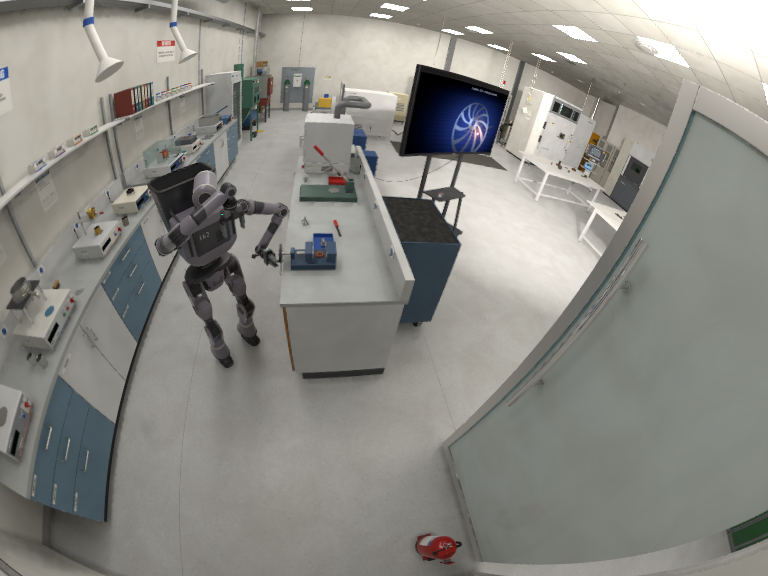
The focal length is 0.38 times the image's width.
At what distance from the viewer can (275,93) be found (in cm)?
862.0

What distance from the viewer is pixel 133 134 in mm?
2255

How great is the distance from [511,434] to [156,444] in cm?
227.7

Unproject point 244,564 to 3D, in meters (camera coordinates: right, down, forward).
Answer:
(-0.833, 1.651, 1.059)

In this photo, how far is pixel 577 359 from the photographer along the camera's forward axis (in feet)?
2.808

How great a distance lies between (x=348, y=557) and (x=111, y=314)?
2.299 meters

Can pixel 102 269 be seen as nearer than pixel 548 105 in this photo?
Yes

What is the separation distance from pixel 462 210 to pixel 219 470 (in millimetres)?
4710

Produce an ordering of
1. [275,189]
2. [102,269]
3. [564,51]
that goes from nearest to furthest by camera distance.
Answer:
[102,269] < [275,189] < [564,51]

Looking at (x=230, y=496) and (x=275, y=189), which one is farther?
(x=275, y=189)

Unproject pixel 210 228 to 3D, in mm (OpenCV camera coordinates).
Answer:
(-896, -307, 1320)

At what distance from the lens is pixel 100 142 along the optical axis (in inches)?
66.60

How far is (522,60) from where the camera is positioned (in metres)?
8.658

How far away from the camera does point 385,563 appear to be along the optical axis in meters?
1.234

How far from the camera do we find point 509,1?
290.1 cm

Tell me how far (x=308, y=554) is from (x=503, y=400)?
57.87 inches

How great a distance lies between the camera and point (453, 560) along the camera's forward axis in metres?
1.268

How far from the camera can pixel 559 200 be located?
21.134ft

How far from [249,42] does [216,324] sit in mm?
9173

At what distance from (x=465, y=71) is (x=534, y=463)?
12605mm

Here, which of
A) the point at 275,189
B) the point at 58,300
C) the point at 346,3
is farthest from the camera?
the point at 346,3

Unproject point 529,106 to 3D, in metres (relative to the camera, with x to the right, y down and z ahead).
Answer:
(4.759, -5.936, 7.552)

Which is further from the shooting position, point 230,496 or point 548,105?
point 548,105
